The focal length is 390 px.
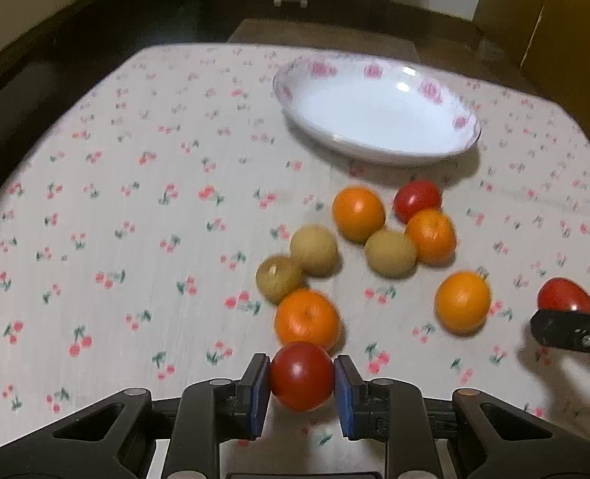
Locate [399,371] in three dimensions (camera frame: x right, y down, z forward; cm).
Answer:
(5.6, 7.0, 19.6)

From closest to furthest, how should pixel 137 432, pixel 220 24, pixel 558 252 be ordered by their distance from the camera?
pixel 137 432
pixel 558 252
pixel 220 24

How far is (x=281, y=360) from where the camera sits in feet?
0.484

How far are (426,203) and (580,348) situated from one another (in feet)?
0.474

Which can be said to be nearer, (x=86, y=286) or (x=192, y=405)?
(x=192, y=405)

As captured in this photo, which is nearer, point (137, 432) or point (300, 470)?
point (137, 432)

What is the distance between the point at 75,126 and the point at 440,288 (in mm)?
335

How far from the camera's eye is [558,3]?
0.784 meters

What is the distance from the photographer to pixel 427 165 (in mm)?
316

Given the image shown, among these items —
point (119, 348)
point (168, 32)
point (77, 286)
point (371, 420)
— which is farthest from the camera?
point (168, 32)

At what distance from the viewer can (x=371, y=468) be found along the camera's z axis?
0.527 feet

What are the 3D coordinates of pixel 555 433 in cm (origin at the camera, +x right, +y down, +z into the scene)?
(5.6, 4.0, 6.3)

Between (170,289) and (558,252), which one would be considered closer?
(170,289)

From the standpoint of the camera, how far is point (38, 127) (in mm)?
345

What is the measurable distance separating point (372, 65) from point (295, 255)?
0.270 metres

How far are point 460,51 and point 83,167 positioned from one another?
1.499 meters

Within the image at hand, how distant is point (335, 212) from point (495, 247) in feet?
0.416

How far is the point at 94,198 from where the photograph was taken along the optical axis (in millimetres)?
258

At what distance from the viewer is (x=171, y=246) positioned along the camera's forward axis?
0.237 m

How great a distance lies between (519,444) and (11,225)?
1.018ft

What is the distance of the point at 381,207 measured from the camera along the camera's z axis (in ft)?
0.793

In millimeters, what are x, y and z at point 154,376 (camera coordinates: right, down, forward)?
(-72, 68, 182)

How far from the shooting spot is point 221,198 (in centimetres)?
26.9
